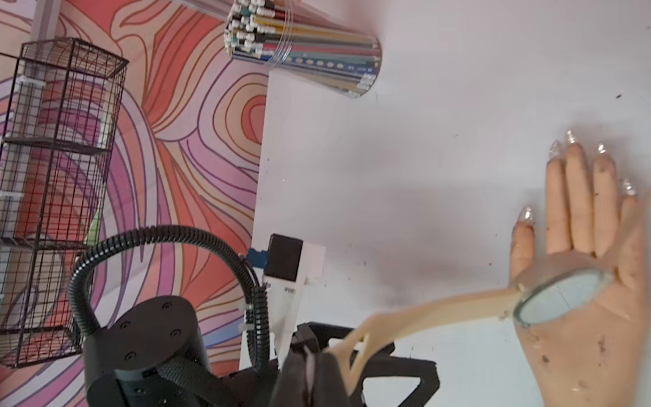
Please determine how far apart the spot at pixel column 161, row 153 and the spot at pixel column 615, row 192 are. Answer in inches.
25.7 inches.
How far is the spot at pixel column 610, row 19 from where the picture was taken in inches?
12.4 inches.
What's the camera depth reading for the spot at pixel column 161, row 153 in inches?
28.0 inches.
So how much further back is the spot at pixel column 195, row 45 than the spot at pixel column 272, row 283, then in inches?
16.2 inches.
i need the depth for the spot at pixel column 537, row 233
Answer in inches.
13.8 inches.
